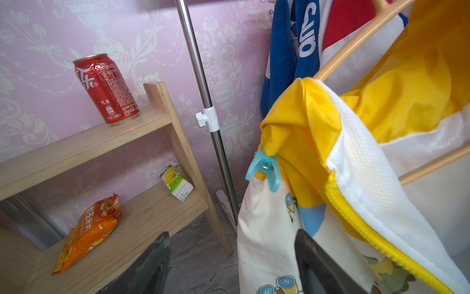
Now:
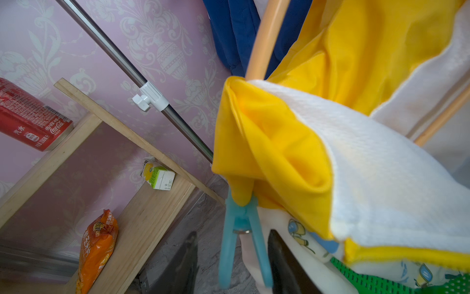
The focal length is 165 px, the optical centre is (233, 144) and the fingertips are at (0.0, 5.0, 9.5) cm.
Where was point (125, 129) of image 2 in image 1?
[183, 135]
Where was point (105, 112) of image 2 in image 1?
[176, 116]
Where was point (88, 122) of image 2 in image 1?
[162, 119]
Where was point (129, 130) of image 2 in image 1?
[184, 138]
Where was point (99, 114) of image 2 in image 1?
[172, 116]
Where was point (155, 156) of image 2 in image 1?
[188, 166]
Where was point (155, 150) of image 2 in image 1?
[194, 162]
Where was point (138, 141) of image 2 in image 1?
[186, 149]
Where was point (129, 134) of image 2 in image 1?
[183, 141]
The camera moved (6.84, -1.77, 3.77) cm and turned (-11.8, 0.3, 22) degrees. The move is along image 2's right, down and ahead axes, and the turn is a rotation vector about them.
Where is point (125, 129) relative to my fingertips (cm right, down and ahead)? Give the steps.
Same point in image 1: (183, 135)
Lens distortion: small
With the camera's turn undone = (183, 135) rotated by (11.8, -0.3, -22) degrees = (175, 121)
Disparity in x = 175 - 125 = 50 px
Pixels from centre = 175 - 233 = -58 px
Depth = (focal length * move right - pixels from centre * move ahead) / disparity = (165 * 6.84 - (-58) * 3.77) / 50 = (1128.6 - (-218.66)) / 50 = 1347.26 / 50 = 26.9 cm
Right of the camera ~ -17.5 cm
Down from the camera ~ -2.3 cm
From the fingertips = (right, down, depth) - fingertips = (-17.5, -2.3, 26.9) - (0.0, 5.0, 9.5) = (-17.5, -7.3, 17.4) cm
Between the fingers? no
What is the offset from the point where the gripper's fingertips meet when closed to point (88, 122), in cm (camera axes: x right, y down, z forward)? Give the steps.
Same point in image 1: (162, 119)
Lens distortion: small
With the camera's turn undone = (162, 119) rotated by (11.8, -0.3, -22) degrees = (147, 114)
Disparity in x = 147 - 88 = 59 px
Pixels from centre = 147 - 233 = -86 px
Depth = (focal length * move right - pixels from centre * move ahead) / disparity = (165 * 6.84 - (-86) * 3.77) / 59 = (1128.6 - (-324.22)) / 59 = 1452.82 / 59 = 24.6 cm
Right of the camera ~ -21.7 cm
Down from the camera ~ -3.1 cm
From the fingertips = (right, down, depth) - fingertips = (-21.7, -3.1, 24.6) - (0.0, 5.0, 9.5) = (-21.7, -8.1, 15.1) cm
Between the fingers? no
